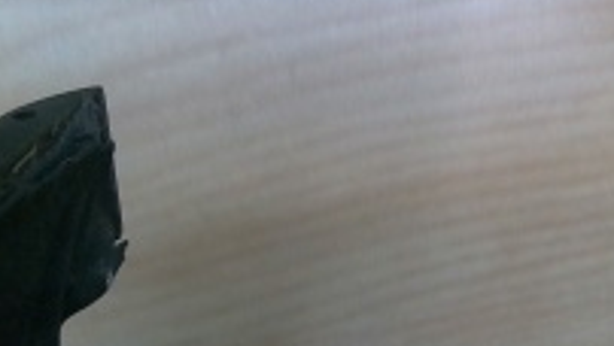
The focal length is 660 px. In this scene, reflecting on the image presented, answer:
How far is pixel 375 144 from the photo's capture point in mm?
164

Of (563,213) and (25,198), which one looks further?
(563,213)

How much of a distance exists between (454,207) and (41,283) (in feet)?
0.37

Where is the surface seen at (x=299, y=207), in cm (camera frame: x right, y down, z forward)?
(-0.1, 0.8, 16.3)

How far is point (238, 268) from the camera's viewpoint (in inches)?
6.39

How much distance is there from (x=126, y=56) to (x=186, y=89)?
0.02 metres

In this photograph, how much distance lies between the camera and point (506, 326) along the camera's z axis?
0.558 feet

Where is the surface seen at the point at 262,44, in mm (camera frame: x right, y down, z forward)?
(-10, -32, 160)

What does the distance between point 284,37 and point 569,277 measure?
0.10m

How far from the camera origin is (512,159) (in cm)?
16.8

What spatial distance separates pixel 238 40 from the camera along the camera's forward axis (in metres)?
0.16

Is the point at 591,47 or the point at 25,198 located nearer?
the point at 25,198

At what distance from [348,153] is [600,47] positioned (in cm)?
7.5

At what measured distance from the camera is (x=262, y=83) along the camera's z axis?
16.1 centimetres

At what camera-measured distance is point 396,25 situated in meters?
0.16

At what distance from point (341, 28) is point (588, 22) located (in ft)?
0.22

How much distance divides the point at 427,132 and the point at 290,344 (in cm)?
6.1

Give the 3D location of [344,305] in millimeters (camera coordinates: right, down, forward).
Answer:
(10, 32, 165)

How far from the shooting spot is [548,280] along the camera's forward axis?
17.1 centimetres

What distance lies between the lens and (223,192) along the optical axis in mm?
161

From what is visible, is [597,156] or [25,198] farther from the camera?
[597,156]
